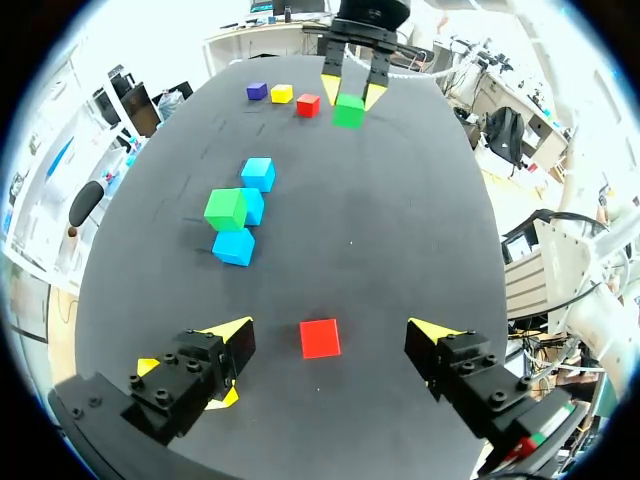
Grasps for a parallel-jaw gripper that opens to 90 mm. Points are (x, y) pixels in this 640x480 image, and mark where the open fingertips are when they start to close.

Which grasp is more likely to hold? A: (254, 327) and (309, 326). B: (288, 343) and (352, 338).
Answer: B

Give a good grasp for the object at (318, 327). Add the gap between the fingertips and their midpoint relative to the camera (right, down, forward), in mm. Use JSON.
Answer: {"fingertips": [[291, 338], [349, 336]], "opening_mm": 52, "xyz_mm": [-8, 83, 174]}

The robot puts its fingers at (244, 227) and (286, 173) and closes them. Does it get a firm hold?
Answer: No

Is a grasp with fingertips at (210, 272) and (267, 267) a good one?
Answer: No

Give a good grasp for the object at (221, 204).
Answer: [[208, 230], [256, 230]]

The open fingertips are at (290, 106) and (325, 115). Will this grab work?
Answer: Yes

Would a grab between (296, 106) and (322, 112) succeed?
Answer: Yes

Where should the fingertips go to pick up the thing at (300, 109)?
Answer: [[295, 106], [322, 112]]

